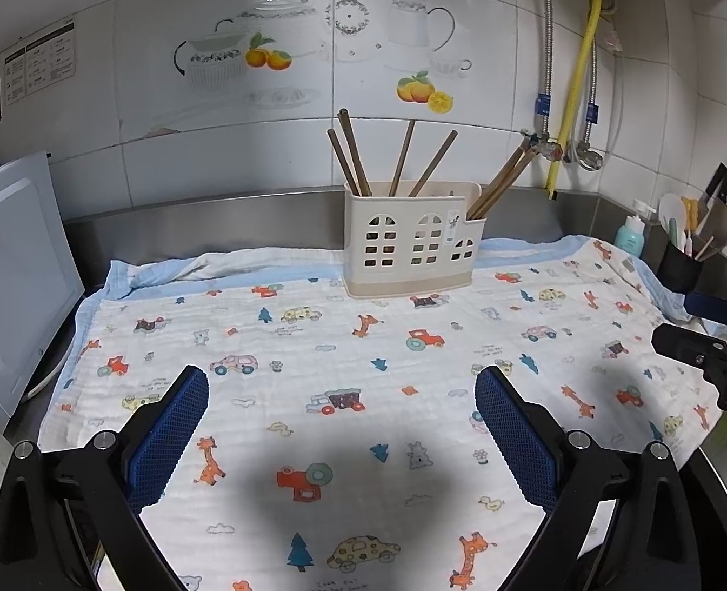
[INFO] the cartoon-printed white cloth at (338, 411) compared to the surface at (452, 54), nearer: cartoon-printed white cloth at (338, 411)
[INFO] the surface at (587, 253) depth value (metres): 0.585
[INFO] the surface at (478, 48) distance to camera (metres): 0.421
[INFO] the surface at (395, 341) depth value (metres): 0.384
[INFO] the surface at (491, 125) camera depth (metres): 0.508
[INFO] the surface at (432, 239) depth (metres): 0.422
[INFO] camera-to-surface at (131, 181) distance (metres): 0.406
